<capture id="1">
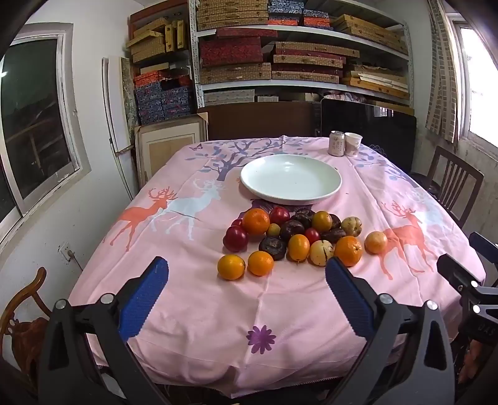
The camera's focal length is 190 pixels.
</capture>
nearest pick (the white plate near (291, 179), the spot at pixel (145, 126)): The white plate near (291, 179).
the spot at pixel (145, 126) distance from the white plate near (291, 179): 57.4 inches.
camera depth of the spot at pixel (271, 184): 19.0 inches.
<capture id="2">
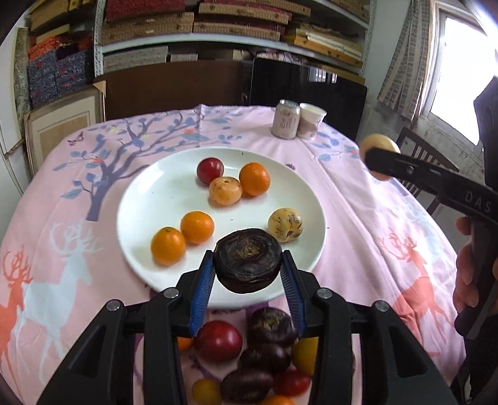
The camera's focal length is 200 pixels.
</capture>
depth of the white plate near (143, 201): 9.3 inches.
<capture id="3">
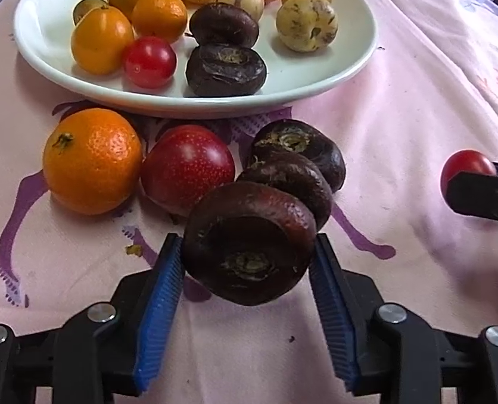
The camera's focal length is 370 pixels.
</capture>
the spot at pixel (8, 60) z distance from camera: 8.0 inches.
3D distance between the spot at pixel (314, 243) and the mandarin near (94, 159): 3.4 inches.
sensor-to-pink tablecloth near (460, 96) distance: 9.6 inches.
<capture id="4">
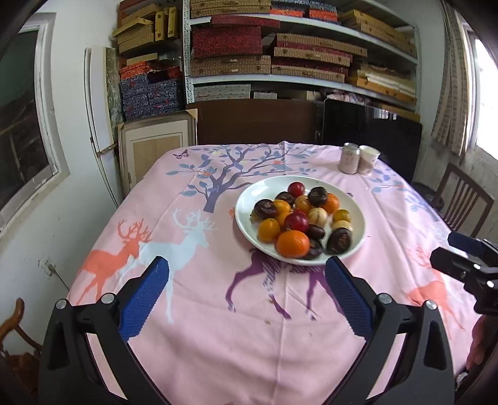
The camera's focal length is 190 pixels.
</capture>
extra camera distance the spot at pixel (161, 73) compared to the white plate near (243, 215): 32.5 inches.
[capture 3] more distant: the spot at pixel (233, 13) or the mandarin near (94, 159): The spot at pixel (233, 13).
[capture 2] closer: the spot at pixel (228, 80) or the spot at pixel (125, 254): The spot at pixel (125, 254).
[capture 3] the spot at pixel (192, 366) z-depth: 4.9 inches.
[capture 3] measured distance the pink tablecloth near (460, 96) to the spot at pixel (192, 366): 10.3 inches.
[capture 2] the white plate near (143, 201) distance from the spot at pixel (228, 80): 41.9 inches.
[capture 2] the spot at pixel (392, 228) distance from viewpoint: 11.3 inches.
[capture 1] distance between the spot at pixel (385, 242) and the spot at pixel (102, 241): 22.0 inches.
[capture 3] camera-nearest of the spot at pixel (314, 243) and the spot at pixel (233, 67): The spot at pixel (314, 243).
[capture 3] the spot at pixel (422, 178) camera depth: 7.6 inches.
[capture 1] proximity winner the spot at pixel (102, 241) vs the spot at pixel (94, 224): The spot at pixel (102, 241).
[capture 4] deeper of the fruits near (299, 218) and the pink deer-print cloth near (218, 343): The fruits.
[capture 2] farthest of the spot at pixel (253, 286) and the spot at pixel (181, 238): The spot at pixel (181, 238).
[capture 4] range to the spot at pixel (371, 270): 10.5 inches.
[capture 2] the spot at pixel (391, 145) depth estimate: 4.7 inches.
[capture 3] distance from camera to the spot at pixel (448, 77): 10.1 inches.
